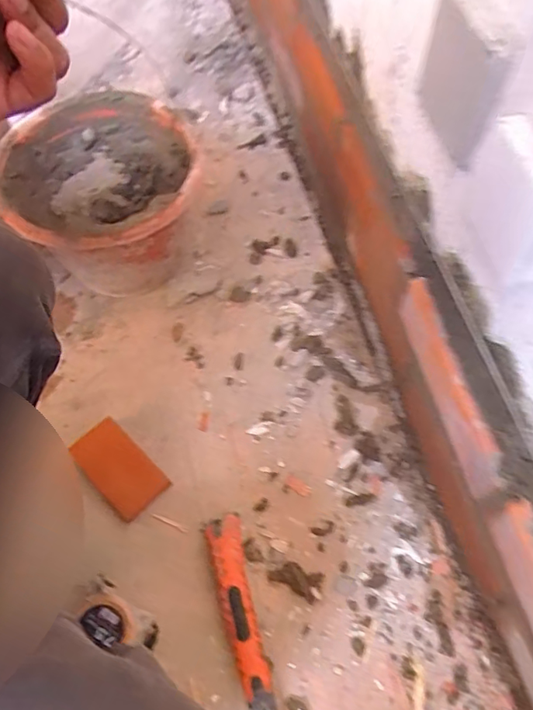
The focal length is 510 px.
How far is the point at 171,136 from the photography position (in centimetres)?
64.8

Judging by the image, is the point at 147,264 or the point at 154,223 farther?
the point at 147,264

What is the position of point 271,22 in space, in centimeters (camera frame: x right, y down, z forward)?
(0.7, -55.9, 89.4)

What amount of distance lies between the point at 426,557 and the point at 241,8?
3.415ft

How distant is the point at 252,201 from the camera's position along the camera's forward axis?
30.24 inches

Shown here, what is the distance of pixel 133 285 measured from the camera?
0.67 meters

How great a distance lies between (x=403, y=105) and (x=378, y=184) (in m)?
0.08

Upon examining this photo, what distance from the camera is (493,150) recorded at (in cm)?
39.0

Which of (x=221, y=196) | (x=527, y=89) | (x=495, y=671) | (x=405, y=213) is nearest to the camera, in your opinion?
(x=527, y=89)

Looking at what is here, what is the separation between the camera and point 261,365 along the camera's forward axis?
2.077 feet

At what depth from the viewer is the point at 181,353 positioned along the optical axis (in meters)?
0.65

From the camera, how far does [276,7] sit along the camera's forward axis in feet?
2.77

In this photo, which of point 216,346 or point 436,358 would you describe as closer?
point 436,358

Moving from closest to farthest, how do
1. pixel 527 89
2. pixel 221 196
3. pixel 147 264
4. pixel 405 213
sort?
pixel 527 89 → pixel 405 213 → pixel 147 264 → pixel 221 196

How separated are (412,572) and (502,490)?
0.14 metres

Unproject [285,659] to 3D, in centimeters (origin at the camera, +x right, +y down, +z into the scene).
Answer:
(1.8, 29.3, 47.8)

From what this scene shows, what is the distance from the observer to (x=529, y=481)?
16.88 inches

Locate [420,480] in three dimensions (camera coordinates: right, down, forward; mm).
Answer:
(170, 139, 562)

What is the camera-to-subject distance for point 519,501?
426 millimetres

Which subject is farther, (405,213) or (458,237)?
(405,213)

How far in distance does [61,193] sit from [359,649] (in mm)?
617

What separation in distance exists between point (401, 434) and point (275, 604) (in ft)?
0.76

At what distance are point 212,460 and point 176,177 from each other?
361mm
